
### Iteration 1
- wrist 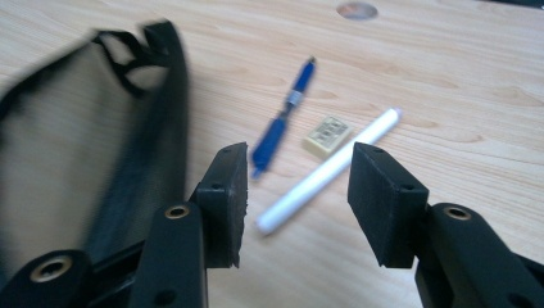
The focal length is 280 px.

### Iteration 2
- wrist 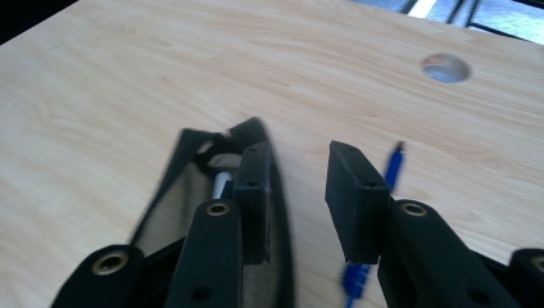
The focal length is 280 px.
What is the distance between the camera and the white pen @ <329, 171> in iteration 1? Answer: 7.4 inches
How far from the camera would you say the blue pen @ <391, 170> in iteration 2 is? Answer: 9.2 inches
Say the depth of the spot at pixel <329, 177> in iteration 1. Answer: 7.4 inches
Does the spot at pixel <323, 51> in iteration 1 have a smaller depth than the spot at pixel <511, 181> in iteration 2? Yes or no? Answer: no
